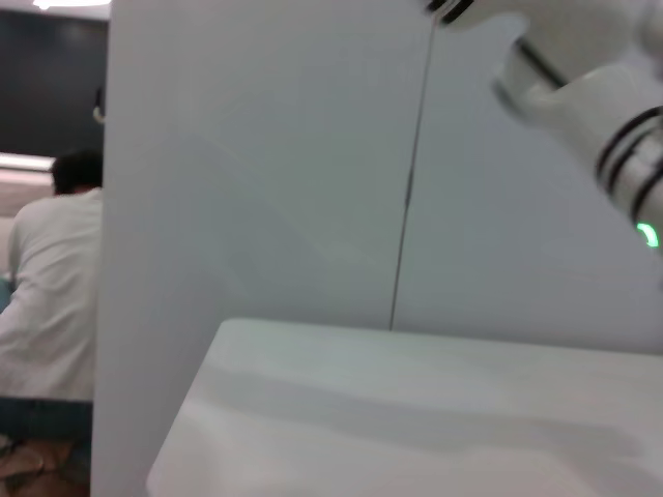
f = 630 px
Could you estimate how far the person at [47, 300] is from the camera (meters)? 1.193 m, roughly.
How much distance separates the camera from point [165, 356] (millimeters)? Around 751 mm.
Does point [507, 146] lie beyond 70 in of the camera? no
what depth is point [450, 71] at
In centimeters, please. Looks like 69.9 cm.
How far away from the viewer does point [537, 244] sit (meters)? About 0.747 m.
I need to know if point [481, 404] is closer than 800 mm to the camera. yes
